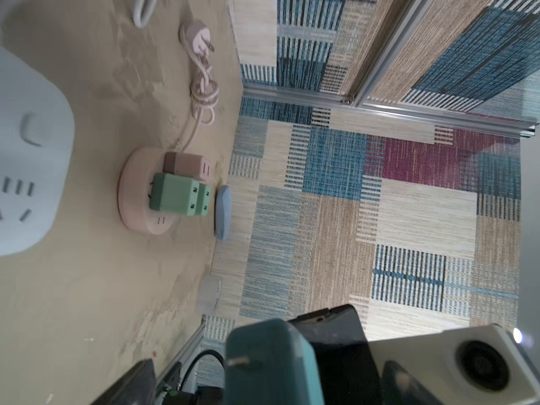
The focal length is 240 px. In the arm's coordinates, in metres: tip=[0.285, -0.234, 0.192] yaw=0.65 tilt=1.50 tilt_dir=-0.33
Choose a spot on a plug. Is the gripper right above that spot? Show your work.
Plug: pixel (269, 374)
Spot straight below the gripper: (266, 345)
Error right in the picture ≈ -0.002 m
Error up in the picture ≈ 0.015 m, after correcting for the viewing angle (in raw pixels, the point is below the landing spot)
Picture right, in the arm's axes = (cos(yaw), sin(yaw)) = (cos(0.65), sin(0.65)) = (0.796, 0.605)
Picture up, in the arm's axes = (-sin(yaw), cos(yaw)) = (-0.605, 0.796)
Move = error right * picture right + error up * picture up = -0.002 * (0.796, 0.605) + 0.015 * (-0.605, 0.796) = (-0.011, 0.011) m
New position = tip + move = (0.285, -0.234) + (-0.011, 0.011) = (0.274, -0.223) m
Length of the move = sqrt((-0.011)^2 + 0.011^2) = 0.016 m
Lined up (within 0.02 m)? 0.016 < 0.02, so yes
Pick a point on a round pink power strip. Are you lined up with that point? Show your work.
Round pink power strip: pixel (148, 194)
Spot straight below the gripper: (266, 345)
Error right in the picture ≈ 0.071 m, after correcting for the viewing angle (in raw pixels, the point is left of the landing spot)
Error up in the picture ≈ -0.163 m, after correcting for the viewing angle (in raw pixels, the point is above the landing spot)
Picture right, in the arm's axes = (cos(yaw), sin(yaw)) = (cos(0.65), sin(0.65)) = (0.796, 0.605)
Picture up, in the arm's axes = (-sin(yaw), cos(yaw)) = (-0.605, 0.796)
Move = error right * picture right + error up * picture up = 0.071 * (0.796, 0.605) + (-0.163) * (-0.605, 0.796) = (0.155, -0.087) m
New position = tip + move = (0.285, -0.234) + (0.155, -0.087) = (0.440, -0.321) m
Length of the move = sqrt(0.155^2 + (-0.087)^2) = 0.178 m
Lined up (within 0.02 m)? 0.178 >= 0.02, so no
